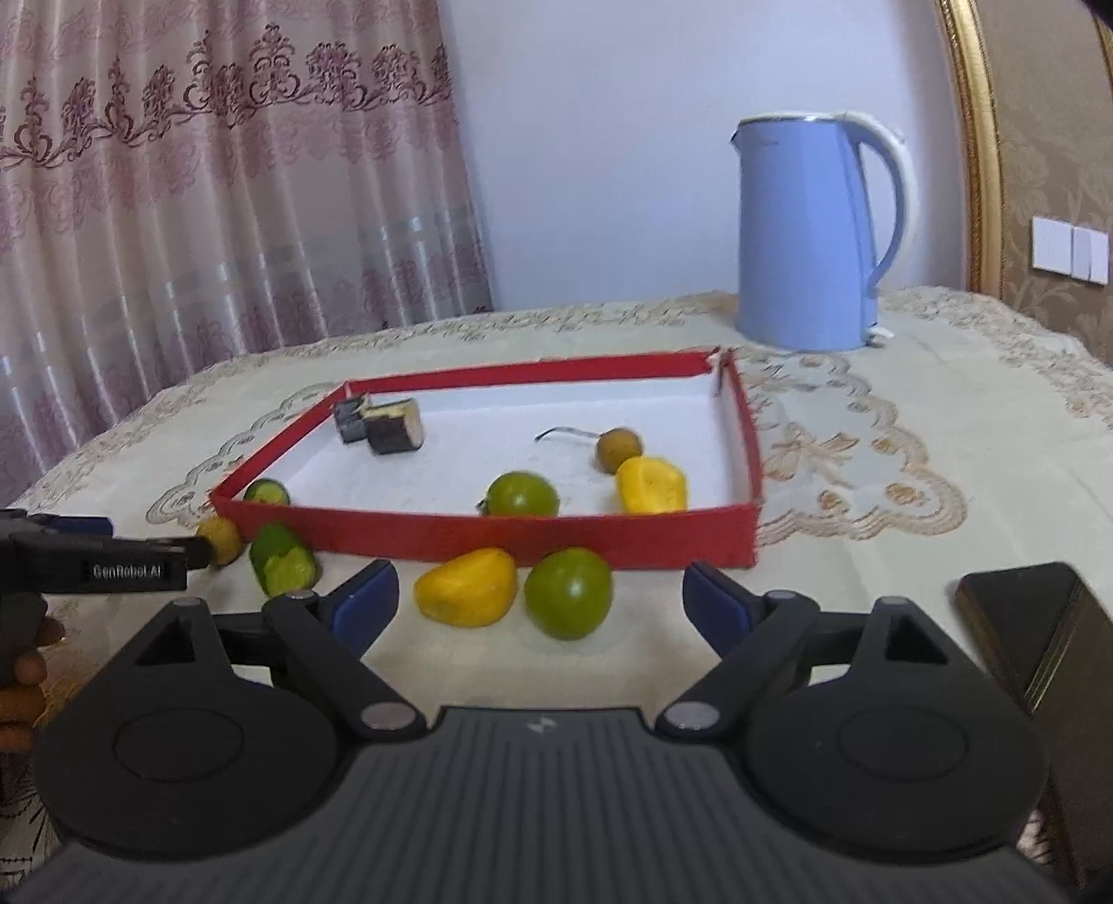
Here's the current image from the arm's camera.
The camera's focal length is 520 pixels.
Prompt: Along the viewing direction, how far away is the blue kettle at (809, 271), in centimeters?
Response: ~41.3 cm

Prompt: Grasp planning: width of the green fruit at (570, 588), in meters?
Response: ~0.033 m

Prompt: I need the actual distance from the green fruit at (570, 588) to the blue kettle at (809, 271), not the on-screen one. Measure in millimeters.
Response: ~388 mm

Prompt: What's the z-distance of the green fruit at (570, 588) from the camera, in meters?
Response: ~0.186 m

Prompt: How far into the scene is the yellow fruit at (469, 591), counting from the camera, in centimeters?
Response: ~20.0 cm

